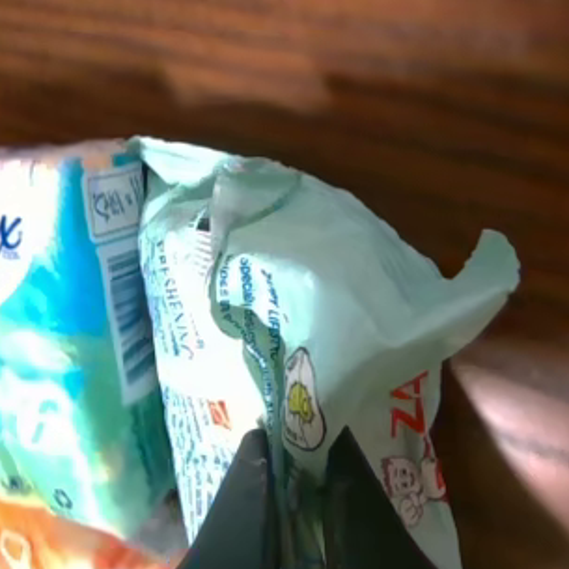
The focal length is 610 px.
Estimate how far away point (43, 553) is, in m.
0.13
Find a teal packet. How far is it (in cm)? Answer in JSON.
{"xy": [13, 219], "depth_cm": 10.5}
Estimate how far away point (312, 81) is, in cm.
10.6
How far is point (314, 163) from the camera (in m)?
0.11
